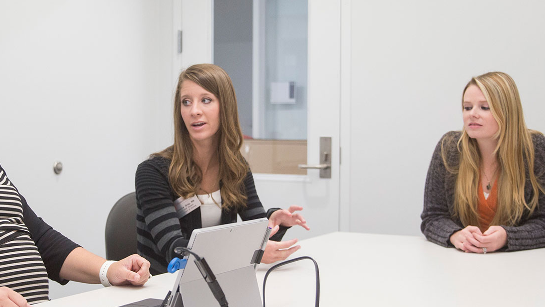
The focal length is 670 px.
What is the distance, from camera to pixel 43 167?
3431 millimetres

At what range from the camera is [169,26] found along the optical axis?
171 inches

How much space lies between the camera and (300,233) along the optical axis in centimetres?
402

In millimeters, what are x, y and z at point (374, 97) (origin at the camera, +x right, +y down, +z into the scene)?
(572, -311, 3779)

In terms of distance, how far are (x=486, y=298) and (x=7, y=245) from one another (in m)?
1.24

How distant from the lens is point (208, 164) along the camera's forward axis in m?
2.51

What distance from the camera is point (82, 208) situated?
372 centimetres

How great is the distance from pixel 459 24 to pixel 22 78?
226 centimetres

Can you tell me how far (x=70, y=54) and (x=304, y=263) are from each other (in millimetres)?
2143

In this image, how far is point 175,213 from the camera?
7.33 ft

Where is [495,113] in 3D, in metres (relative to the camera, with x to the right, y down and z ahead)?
(0.85, -0.15, 2.55)

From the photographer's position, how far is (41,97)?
342 cm

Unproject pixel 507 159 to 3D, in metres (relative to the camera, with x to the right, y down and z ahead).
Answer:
(0.89, 0.02, 2.53)

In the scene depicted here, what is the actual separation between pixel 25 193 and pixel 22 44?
2.39 ft

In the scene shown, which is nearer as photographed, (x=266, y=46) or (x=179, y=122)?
(x=179, y=122)

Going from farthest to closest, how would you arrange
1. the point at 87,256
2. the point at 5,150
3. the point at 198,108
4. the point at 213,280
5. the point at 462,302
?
the point at 5,150
the point at 198,108
the point at 87,256
the point at 462,302
the point at 213,280

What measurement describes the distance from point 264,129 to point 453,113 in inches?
45.0

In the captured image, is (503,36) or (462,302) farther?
(503,36)

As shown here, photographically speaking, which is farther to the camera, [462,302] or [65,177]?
[65,177]

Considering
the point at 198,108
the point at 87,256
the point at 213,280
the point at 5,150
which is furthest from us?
the point at 5,150

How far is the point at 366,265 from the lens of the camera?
2046 millimetres

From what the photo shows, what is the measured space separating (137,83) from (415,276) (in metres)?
2.73

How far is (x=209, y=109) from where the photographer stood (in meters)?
2.40
